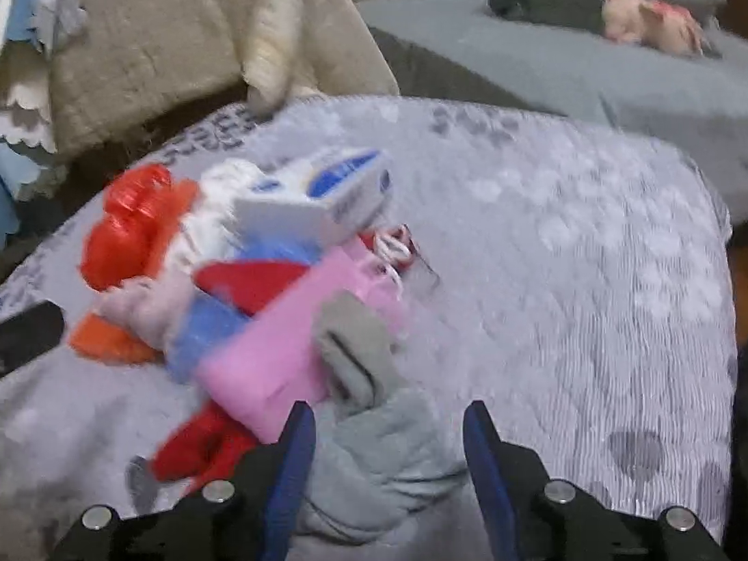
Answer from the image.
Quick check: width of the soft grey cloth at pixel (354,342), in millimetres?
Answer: Somewhere near 23 millimetres.
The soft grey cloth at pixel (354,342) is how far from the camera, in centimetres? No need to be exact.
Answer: I'd say 13 centimetres.
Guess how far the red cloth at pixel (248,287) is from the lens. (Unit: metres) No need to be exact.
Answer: It's about 0.16 metres away.
